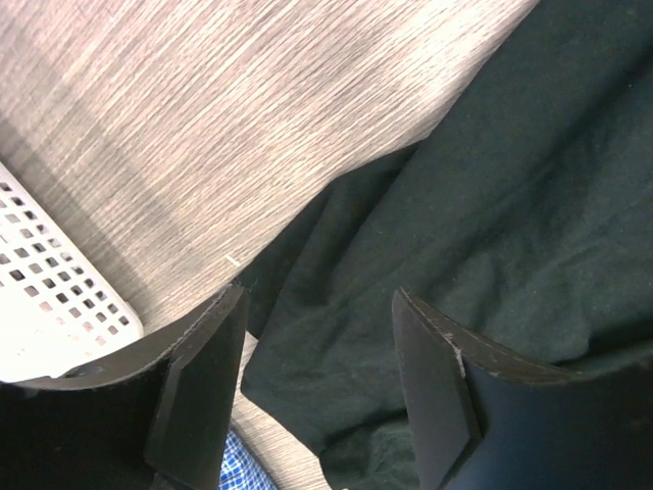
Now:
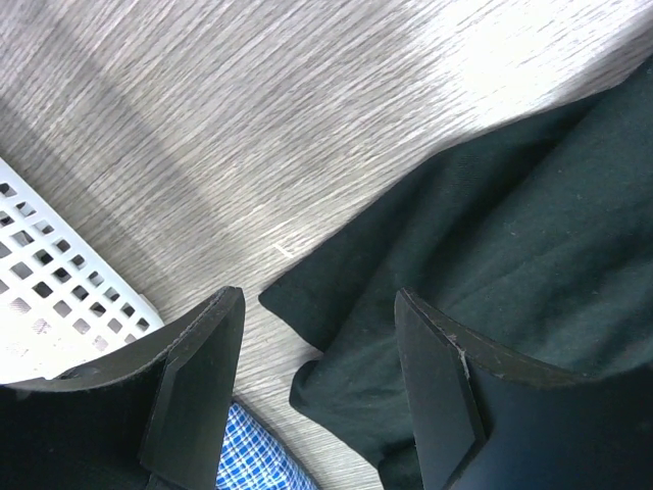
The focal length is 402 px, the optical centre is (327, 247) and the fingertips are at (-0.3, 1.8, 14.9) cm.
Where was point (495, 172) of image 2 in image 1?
[371, 191]
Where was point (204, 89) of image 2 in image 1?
[173, 142]
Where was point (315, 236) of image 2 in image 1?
[255, 247]
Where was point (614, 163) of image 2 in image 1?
[447, 182]
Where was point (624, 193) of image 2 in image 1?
[464, 204]
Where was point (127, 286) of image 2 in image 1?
[115, 293]
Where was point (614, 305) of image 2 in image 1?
[470, 289]
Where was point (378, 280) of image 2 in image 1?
[293, 273]
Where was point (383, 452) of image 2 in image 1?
[324, 443]
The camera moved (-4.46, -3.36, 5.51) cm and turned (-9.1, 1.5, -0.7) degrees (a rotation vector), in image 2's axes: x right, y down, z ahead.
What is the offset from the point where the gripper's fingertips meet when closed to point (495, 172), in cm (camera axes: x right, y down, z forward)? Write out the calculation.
Same point in image 1: (371, 191)
Lens distortion: small
With the camera's turn undone = (371, 191) rotated by (9.1, -1.5, 0.7) degrees = (363, 125)
Disparity in x = 363 - 495 = -132 px
Pixels from centre = 363 - 327 = 36 px
Depth = (focal length * move right - pixels from centre * move ahead) / disparity = (402 * (-4.46) - 36 * 5.51) / (-132) = (-1792.92 - 198.36) / (-132) = -1991.28 / (-132) = 15.1 cm
Right of the camera = (x - centre x) * depth / focal length = (495 - 327) * 15.1 / 402 = 6.3 cm
Down from the camera = (y - centre y) * depth / focal length = (172 - 247) * 15.1 / 402 = -2.8 cm
From the fingertips = (right, down, depth) - fingertips = (6.3, -2.8, 15.1) - (-0.3, 1.8, 14.9) = (6.6, -4.6, 0.2) cm
Would the fingertips close on that exact spot? no
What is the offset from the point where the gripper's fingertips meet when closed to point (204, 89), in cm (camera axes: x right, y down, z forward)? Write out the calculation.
Same point in image 1: (173, 142)
Lens distortion: small
With the camera's turn undone = (173, 142) rotated by (9.1, -1.5, 0.7) degrees = (153, 66)
Disparity in x = 153 - 204 = -51 px
Pixels from centre = 153 - 327 = -174 px
Depth = (focal length * move right - pixels from centre * move ahead) / disparity = (402 * (-4.46) - (-174) * 5.51) / (-51) = (-1792.92 - (-958.74)) / (-51) = -834.18 / (-51) = 16.4 cm
Right of the camera = (x - centre x) * depth / focal length = (204 - 327) * 16.4 / 402 = -5.0 cm
Down from the camera = (y - centre y) * depth / focal length = (89 - 247) * 16.4 / 402 = -6.4 cm
From the fingertips = (right, down, depth) - fingertips = (-5.0, -6.4, 16.4) - (-0.3, 1.8, 14.9) = (-4.7, -8.2, 1.5) cm
Would the fingertips close on that exact spot? no
